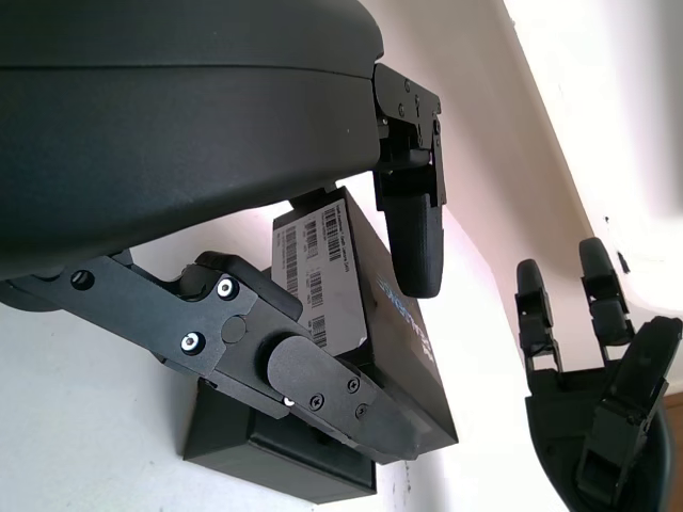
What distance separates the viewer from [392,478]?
313mm

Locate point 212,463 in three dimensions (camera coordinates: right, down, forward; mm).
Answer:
(-55, 91, 178)

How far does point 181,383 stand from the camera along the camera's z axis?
0.632ft

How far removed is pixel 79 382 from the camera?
0.511ft

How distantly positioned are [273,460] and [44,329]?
0.337ft

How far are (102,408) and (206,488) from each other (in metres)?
0.058

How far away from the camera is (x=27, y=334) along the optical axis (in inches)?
5.81

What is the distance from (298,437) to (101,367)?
0.086 m

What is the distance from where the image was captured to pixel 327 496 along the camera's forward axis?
21.5 centimetres

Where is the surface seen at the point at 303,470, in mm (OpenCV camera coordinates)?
(-16, 97, 184)

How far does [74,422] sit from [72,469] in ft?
0.050

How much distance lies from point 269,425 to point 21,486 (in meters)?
0.081

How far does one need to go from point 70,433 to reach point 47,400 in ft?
0.047

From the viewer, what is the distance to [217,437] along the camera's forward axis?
171 mm

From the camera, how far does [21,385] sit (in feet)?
0.458

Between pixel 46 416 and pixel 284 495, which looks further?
pixel 284 495

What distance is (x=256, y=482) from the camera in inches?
7.81

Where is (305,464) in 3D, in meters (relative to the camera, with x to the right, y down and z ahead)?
(-0.015, 0.092, 0.181)

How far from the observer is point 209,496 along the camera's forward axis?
0.180m
